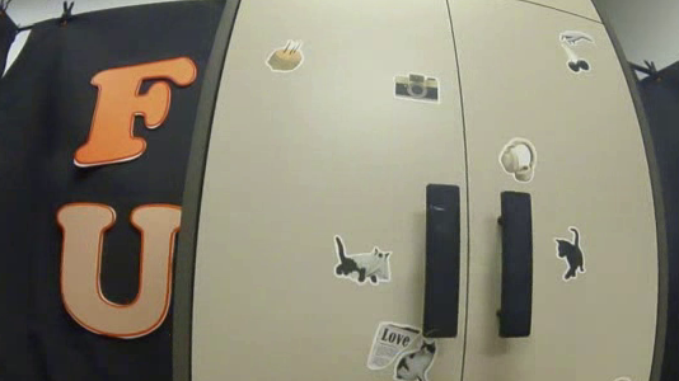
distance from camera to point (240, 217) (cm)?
about 37.3 cm

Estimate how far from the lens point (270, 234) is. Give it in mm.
about 370 mm

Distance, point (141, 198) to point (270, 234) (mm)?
about 583 mm

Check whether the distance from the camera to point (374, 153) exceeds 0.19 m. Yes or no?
yes

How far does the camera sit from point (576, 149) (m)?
about 0.415 m

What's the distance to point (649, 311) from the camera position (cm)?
about 35.8 cm

